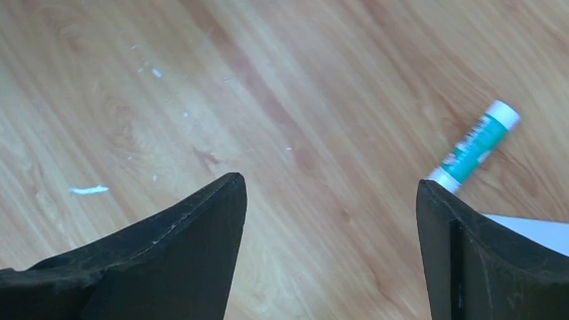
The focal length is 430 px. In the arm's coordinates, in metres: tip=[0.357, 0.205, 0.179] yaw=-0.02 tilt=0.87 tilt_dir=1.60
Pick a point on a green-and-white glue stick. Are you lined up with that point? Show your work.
Green-and-white glue stick: at (500, 119)
Going straight down, the gripper lands at: (355, 157)
Offset right in the image ≈ 0.096 m
Offset up in the image ≈ 0.026 m
Image right, in the arm's axes = (cos(yaw), sin(yaw)) = (cos(-0.02), sin(-0.02)) = (1.000, -0.020)
Image up, in the arm's axes = (-sin(yaw), cos(yaw)) = (0.020, 1.000)
Move = offset right * image right + offset up * image up = 0.096 * (1.000, -0.020) + 0.026 * (0.020, 1.000) = (0.097, 0.024) m
Target = tip + move = (0.357, 0.205) + (0.097, 0.024) = (0.454, 0.229) m
Distance to move = sqrt(0.097^2 + 0.024^2) = 0.100 m
Lined up (within 0.02 m)? 0.100 >= 0.02, so no
